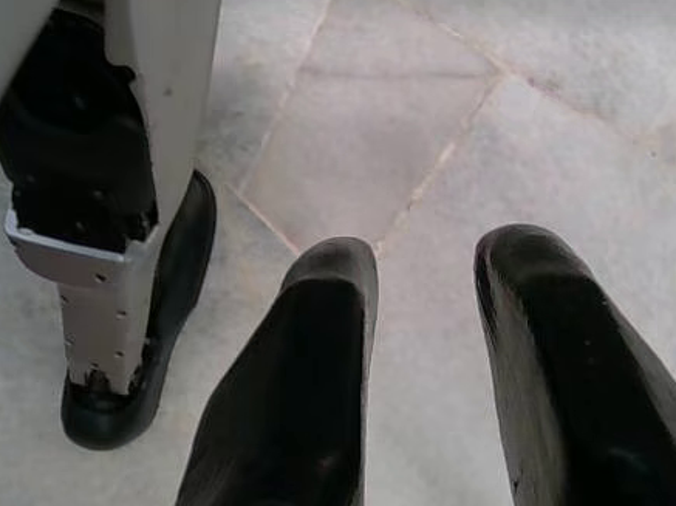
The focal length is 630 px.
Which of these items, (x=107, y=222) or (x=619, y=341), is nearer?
(x=619, y=341)

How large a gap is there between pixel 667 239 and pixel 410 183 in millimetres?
232

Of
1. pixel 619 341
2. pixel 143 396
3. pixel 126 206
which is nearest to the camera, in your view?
pixel 619 341

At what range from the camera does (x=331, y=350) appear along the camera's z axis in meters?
0.067

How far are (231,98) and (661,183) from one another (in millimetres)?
380

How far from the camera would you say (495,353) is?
0.301ft

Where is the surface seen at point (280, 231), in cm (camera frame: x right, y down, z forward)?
(-4.8, -1.9, 53.6)

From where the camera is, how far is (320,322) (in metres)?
0.071

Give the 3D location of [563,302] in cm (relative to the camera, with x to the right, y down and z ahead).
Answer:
(2.6, 0.6, 7.1)

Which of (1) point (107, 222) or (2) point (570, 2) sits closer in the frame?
(1) point (107, 222)

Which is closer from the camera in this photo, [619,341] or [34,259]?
[619,341]

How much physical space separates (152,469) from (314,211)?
25.3 cm

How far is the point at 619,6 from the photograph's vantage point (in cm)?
51.0

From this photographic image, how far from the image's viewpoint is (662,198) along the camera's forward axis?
20.73 inches

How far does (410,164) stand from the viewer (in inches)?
20.92

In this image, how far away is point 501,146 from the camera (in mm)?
526

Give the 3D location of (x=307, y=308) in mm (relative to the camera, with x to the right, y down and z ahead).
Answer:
(-3, 6, 73)

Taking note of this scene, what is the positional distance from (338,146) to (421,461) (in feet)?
0.917

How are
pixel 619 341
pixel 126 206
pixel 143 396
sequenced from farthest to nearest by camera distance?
pixel 143 396, pixel 126 206, pixel 619 341

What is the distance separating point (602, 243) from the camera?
1.737 feet

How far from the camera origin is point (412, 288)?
539mm

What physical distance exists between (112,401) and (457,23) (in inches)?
16.14

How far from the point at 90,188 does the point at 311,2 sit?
0.327 m
